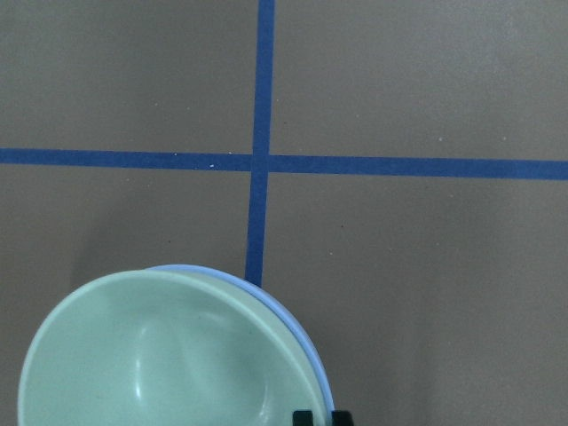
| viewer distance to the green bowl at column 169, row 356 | 21.3 cm. |
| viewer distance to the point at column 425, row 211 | 22.2 cm. |
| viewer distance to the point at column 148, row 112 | 25.1 cm. |
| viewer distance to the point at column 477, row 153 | 22.0 cm. |
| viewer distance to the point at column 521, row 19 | 22.1 cm. |
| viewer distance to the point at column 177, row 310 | 20.8 cm. |
